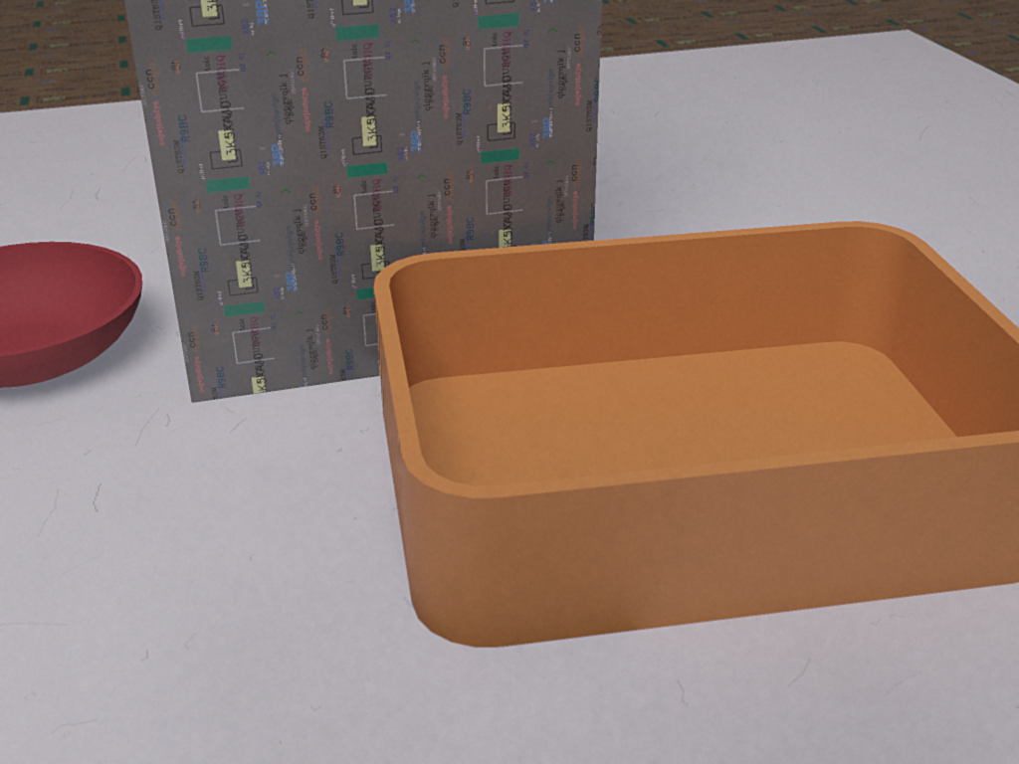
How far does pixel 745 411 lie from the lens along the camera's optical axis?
1.600 ft

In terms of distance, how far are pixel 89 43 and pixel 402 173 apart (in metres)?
3.678

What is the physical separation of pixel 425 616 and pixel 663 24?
379.2 centimetres

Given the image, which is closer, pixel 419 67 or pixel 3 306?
pixel 419 67

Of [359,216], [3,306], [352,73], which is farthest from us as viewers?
[3,306]

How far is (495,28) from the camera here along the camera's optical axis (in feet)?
1.493

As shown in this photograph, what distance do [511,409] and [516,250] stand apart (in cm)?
6.3

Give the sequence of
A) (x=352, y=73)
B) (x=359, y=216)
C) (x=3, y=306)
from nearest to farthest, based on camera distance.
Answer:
1. (x=352, y=73)
2. (x=359, y=216)
3. (x=3, y=306)

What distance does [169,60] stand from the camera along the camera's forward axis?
0.430 metres

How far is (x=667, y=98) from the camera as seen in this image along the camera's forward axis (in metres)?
0.821

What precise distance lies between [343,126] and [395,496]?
139mm

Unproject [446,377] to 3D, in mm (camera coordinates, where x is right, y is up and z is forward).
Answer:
(-26, 2, 511)

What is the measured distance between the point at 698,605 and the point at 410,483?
0.099 meters

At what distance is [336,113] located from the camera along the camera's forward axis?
0.455 m

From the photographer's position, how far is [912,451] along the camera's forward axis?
0.368 meters

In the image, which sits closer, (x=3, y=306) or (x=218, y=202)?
(x=218, y=202)

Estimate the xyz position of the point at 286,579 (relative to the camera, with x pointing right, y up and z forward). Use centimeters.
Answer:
(-7.4, -6.5, 40.7)

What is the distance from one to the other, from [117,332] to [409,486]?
0.203m

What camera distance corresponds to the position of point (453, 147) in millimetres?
474

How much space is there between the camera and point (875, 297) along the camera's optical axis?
519 mm

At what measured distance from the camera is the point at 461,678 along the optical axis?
36.8 cm

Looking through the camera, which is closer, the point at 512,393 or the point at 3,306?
the point at 512,393

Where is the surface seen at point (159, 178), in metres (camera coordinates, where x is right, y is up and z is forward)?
(-0.128, 0.074, 0.450)
